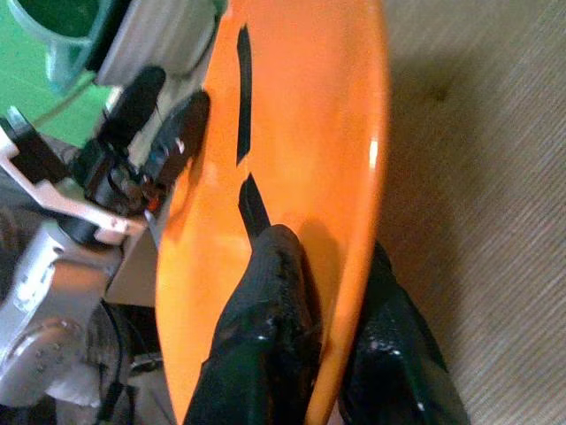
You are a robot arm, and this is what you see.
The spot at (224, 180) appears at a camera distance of 19 cm.
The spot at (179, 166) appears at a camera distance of 23 cm.
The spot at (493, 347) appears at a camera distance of 9 cm.
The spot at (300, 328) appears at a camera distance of 6 cm.
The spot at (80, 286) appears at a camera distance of 26 cm.
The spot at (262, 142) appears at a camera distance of 15 cm.
